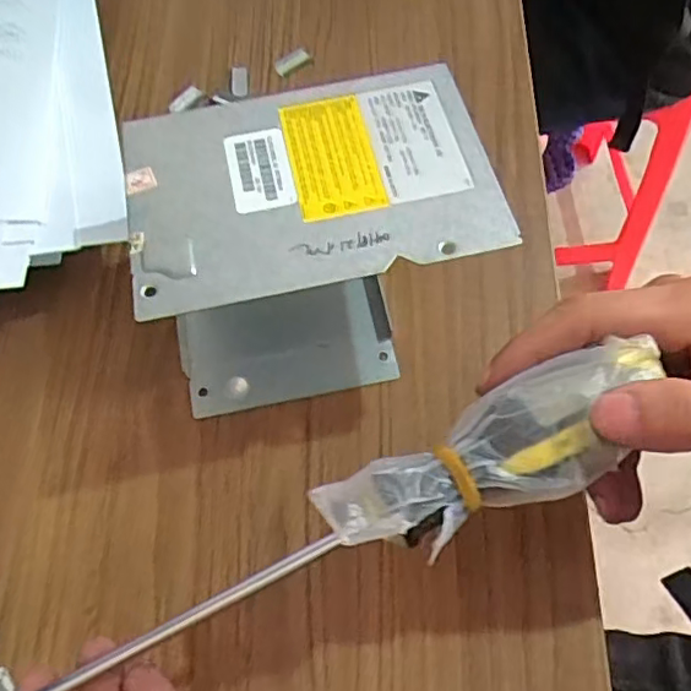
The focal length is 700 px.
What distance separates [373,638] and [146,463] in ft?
0.426

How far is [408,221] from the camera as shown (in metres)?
0.273

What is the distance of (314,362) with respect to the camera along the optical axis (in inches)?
13.68

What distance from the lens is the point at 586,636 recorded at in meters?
0.290

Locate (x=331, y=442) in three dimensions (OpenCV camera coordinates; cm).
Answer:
(-0.7, 4.6, 32.9)

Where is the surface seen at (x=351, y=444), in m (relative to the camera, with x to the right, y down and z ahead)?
(0.003, 0.047, 0.329)

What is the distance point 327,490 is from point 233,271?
0.090 metres

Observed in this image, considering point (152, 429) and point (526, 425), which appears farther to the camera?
point (152, 429)

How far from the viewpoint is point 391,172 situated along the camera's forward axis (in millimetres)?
285

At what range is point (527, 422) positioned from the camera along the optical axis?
0.747 feet

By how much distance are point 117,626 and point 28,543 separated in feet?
0.185

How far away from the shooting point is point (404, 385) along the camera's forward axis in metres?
0.341

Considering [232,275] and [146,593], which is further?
[146,593]

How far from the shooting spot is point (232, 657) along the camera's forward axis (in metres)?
0.287

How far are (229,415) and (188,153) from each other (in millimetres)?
122

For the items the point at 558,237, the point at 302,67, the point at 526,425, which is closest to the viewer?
the point at 526,425

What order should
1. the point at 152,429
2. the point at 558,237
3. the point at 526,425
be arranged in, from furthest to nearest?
the point at 558,237 → the point at 152,429 → the point at 526,425

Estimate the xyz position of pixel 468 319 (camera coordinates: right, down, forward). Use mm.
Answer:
(63, -13, 355)

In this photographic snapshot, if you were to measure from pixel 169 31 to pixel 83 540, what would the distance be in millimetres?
312

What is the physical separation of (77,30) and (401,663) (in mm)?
367

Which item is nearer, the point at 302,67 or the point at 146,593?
the point at 146,593

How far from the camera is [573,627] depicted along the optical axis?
29.1 centimetres

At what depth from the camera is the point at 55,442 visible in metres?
0.333
